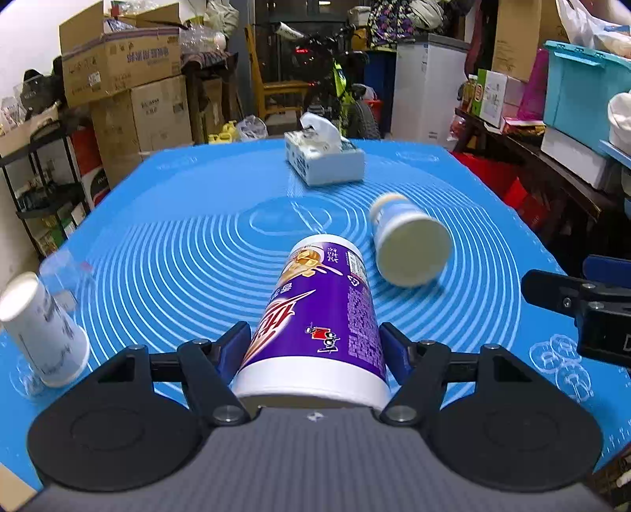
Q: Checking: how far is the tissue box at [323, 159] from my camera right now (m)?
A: 0.390 m
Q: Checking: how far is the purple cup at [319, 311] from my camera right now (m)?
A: 0.122 m
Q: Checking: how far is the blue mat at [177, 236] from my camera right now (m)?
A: 0.320 m
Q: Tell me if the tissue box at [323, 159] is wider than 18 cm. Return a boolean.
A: false
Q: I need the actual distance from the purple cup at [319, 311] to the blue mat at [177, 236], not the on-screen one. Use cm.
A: 26.2 cm
